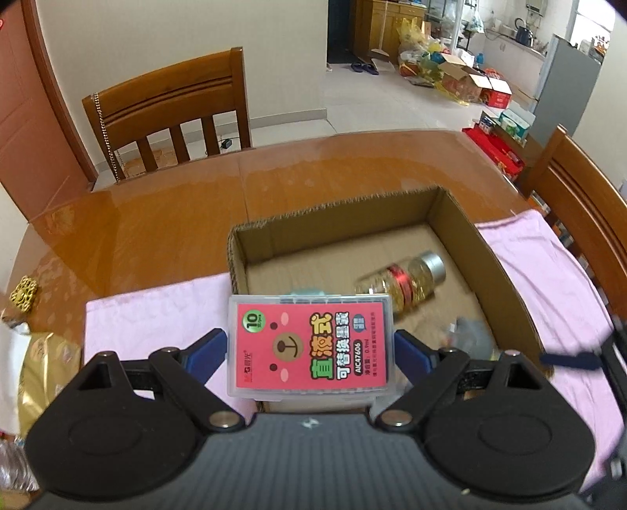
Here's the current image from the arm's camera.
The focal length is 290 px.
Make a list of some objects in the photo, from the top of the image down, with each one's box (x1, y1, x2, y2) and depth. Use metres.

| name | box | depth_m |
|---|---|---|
| wooden chair | [82, 47, 252, 180] | 0.498 |
| cardboard box | [439, 60, 491, 102] | 2.221 |
| cardboard box | [481, 78, 512, 109] | 2.338 |
| cardboard box | [499, 101, 535, 142] | 1.322 |
| red cardboard box | [462, 124, 524, 182] | 1.321 |
| cardboard box | [228, 186, 542, 366] | 0.338 |
| clear plastic bottle | [355, 251, 446, 314] | 0.261 |
| pink cloth | [84, 273, 256, 421] | 0.289 |

